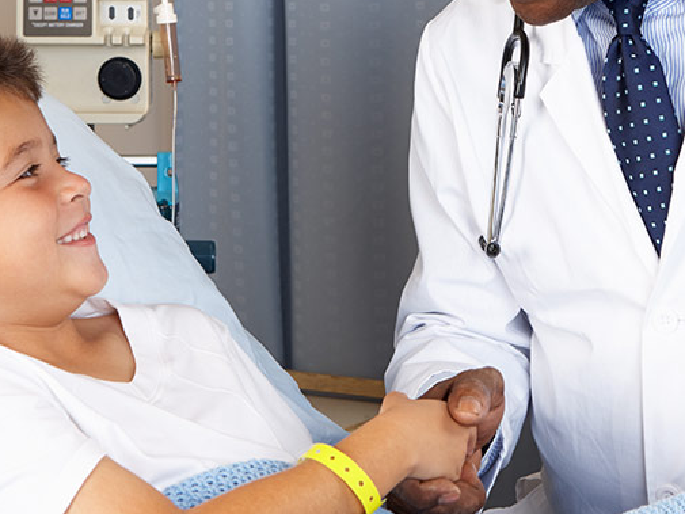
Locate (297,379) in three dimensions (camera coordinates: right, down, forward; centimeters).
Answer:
(-10, 28, 269)

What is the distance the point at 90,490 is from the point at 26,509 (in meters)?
0.05

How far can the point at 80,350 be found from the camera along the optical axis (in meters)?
1.26

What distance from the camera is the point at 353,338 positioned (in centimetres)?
264

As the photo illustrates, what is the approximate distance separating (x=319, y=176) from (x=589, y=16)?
1166 millimetres

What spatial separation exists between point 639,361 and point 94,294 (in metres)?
0.64

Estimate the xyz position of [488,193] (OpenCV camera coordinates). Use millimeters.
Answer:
(193, -84, 1524)

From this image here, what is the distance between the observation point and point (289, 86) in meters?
2.56

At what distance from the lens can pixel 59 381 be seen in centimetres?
113

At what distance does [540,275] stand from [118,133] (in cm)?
221

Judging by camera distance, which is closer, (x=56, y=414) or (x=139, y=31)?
(x=56, y=414)

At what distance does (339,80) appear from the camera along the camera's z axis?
253cm

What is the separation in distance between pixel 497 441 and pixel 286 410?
27cm

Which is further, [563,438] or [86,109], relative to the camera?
[86,109]

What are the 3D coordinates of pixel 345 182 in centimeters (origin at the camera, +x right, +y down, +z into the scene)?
(1, -16, 258)

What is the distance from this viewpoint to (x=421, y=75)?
1622mm

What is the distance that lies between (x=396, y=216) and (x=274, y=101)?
38cm

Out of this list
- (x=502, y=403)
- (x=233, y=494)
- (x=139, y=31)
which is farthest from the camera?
(x=139, y=31)

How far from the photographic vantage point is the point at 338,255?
2.62 meters

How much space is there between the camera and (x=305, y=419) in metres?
1.54

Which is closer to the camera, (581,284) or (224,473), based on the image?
(224,473)

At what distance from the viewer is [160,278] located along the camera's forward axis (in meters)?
1.56

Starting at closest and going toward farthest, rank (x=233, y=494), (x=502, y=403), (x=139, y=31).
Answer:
1. (x=233, y=494)
2. (x=502, y=403)
3. (x=139, y=31)
